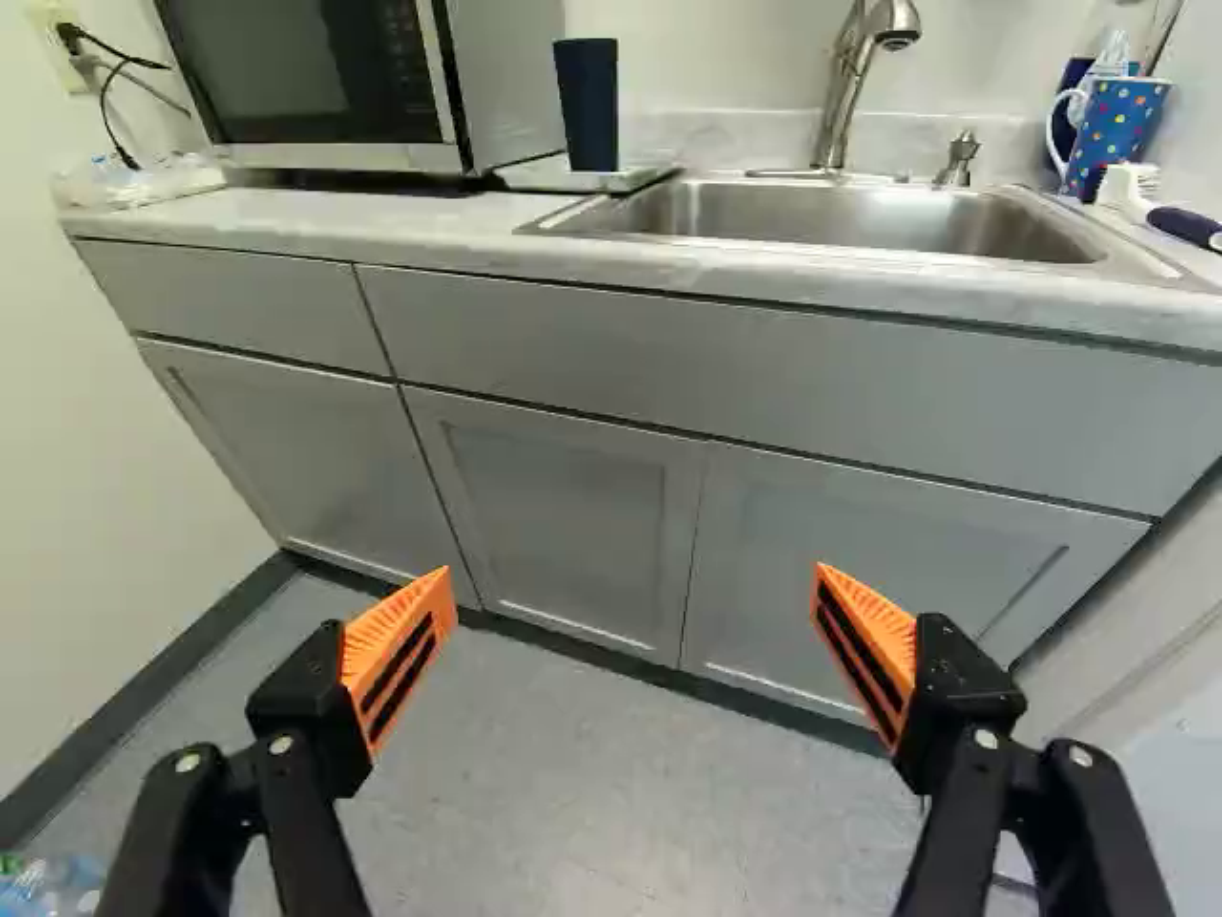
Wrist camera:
Looking at the picture, what's the actual width of the dark tumbler at (587,62), in centimeters? No need to be exact.
Answer:
About 8 cm.
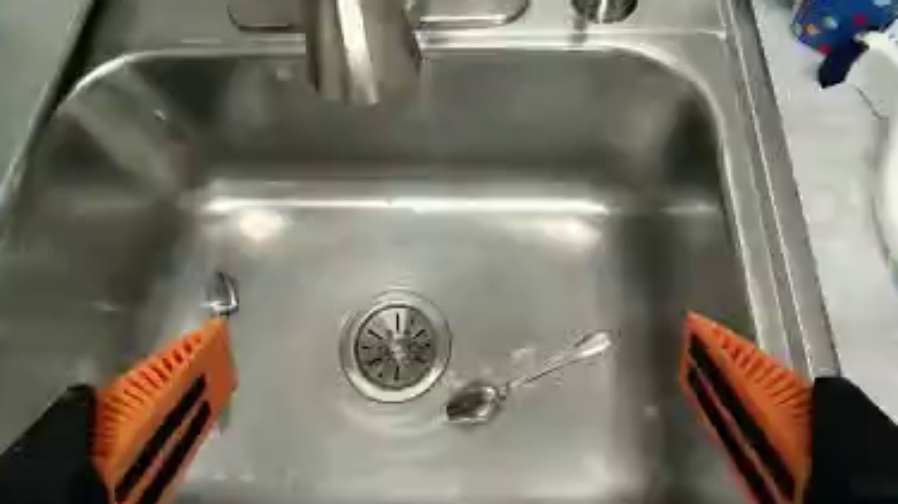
Looking at the picture, what's the actual width of the drain at (395,342), in centimeters? No need to be exact.
Answer:
About 11 cm.
